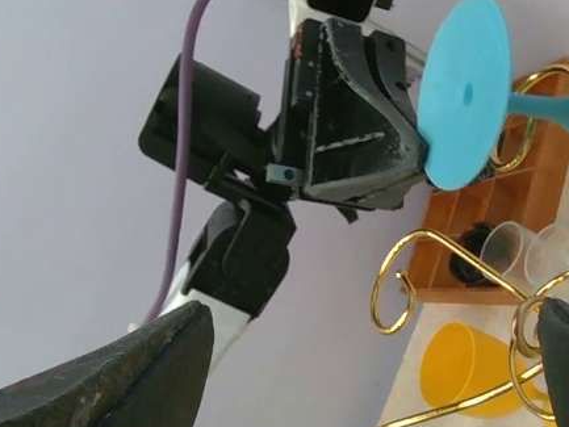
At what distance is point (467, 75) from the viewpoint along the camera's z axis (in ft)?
0.682

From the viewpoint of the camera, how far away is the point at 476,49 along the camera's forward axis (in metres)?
0.201

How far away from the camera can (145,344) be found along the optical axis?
0.113m

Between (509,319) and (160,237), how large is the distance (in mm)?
493

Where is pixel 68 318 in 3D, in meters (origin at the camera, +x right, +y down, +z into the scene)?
(-0.281, 0.141, 0.816)

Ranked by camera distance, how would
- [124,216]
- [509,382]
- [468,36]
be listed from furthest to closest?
[124,216]
[509,382]
[468,36]

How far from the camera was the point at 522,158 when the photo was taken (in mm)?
743

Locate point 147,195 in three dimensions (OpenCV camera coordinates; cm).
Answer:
(-18.4, -2.5, 83.9)

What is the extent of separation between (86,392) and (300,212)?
2.635ft

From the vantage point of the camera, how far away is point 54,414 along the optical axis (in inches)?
3.30

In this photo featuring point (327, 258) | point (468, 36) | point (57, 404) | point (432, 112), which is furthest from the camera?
point (327, 258)

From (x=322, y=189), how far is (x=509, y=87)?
129mm

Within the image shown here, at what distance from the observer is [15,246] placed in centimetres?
80.1

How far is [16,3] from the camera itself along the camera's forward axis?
80.1 centimetres

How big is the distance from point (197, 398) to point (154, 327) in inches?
1.07

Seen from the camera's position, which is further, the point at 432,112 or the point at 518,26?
the point at 518,26

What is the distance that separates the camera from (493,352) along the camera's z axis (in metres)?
0.483

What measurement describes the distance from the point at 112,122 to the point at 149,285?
0.749 feet

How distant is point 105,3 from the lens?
0.827 metres

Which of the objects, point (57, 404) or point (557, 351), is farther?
point (557, 351)

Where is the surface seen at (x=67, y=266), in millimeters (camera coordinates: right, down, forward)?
(-281, 71, 816)

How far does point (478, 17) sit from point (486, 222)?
1.774 ft

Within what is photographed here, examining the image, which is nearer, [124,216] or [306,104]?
[306,104]
